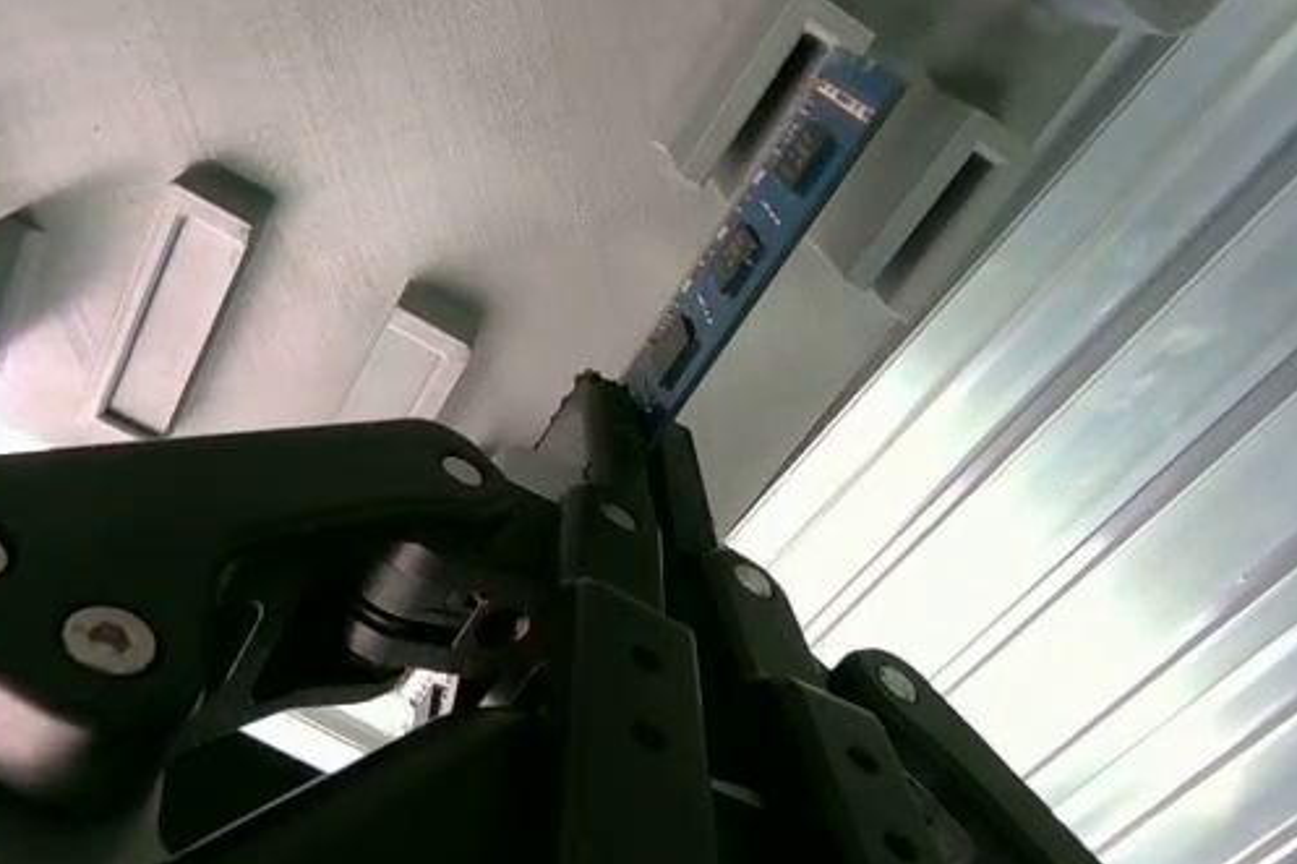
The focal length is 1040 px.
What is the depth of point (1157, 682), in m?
0.266
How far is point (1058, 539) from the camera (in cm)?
24.5
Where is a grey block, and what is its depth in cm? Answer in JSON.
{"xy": [212, 212], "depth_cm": 19.3}
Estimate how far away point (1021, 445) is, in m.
0.233
